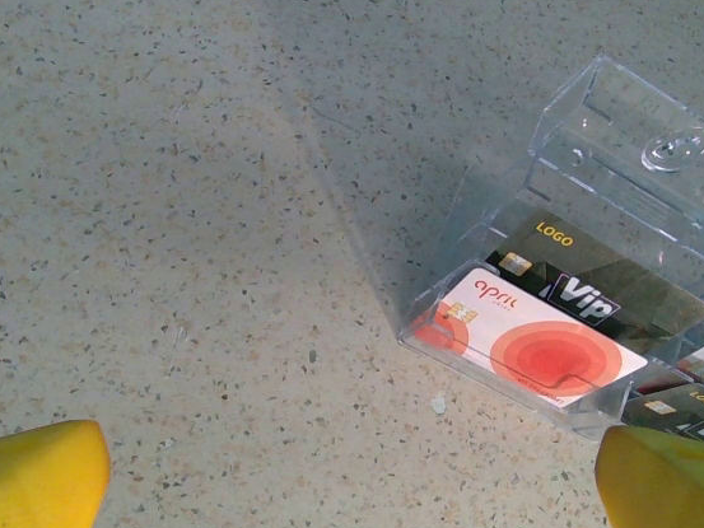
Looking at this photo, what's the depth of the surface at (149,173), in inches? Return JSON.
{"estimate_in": 8.7}
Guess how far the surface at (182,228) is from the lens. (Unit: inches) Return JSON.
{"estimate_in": 8.6}
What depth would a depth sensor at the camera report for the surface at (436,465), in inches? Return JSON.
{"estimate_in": 8.8}
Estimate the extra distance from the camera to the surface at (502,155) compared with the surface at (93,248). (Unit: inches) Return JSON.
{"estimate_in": 2.6}
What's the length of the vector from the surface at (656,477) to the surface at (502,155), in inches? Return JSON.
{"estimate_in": 8.6}
